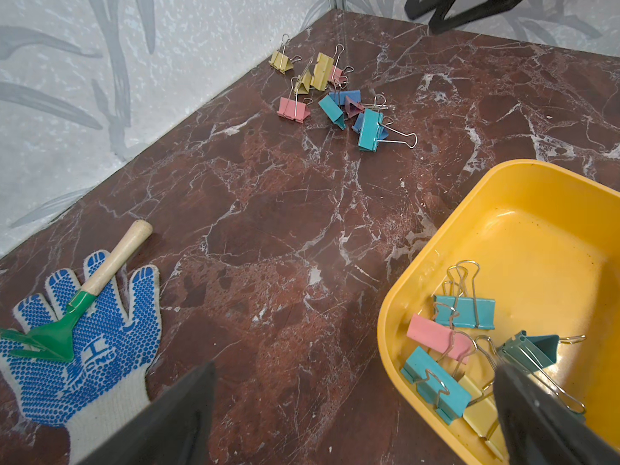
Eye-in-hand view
If the teal clip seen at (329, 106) were nudged slightly to the right in the image, would the gap between it and the glove in the photo shrink?
A. yes B. no
Answer: B. no
Working left-to-right across the frame, which of the teal clip and the glove gets handled last, the glove or the teal clip?
A. the glove B. the teal clip
Answer: B. the teal clip
If the camera fired its flash, would the teal clip catch less of that light than the glove?
A. no B. yes
Answer: B. yes
